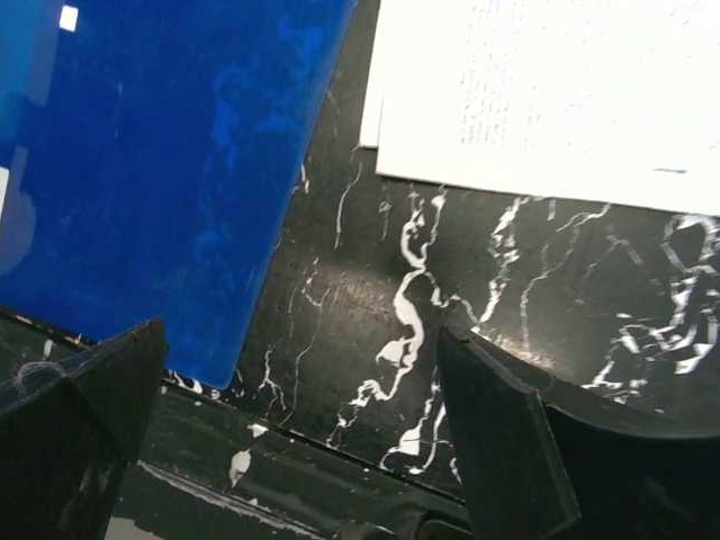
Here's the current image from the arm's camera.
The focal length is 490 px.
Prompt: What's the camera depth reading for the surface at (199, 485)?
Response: 345mm.

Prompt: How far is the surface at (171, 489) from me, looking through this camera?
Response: 346mm.

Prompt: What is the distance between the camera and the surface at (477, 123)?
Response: 283mm.

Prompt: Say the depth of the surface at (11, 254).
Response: 326mm.

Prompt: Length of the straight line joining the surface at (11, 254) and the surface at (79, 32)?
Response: 160mm.

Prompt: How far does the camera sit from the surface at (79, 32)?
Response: 303mm.

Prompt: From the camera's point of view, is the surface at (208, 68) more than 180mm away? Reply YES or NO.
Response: YES.

